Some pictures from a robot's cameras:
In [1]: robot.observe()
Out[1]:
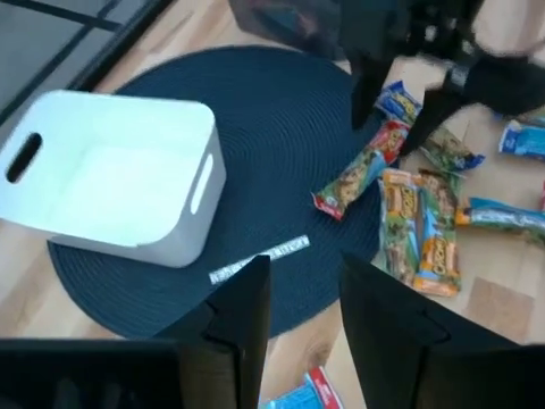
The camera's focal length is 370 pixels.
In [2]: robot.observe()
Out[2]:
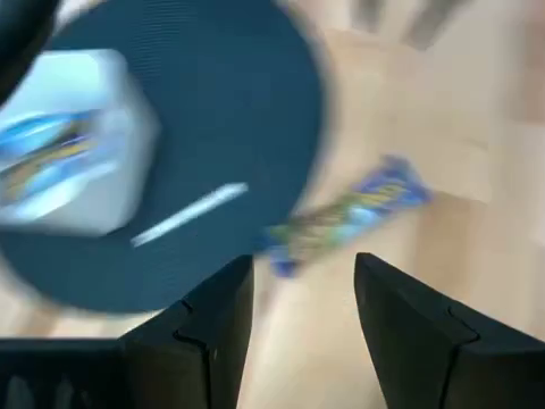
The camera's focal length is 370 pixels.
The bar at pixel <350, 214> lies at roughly 30.1 cm from the camera.
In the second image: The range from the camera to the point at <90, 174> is 26.4 cm.
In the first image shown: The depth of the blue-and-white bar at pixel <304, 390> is 27.5 cm.
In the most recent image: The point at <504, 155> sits 29.5 cm from the camera.
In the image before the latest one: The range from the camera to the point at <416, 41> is 22.7 cm.
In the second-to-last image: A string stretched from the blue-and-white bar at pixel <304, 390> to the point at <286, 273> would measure 10.0 cm.
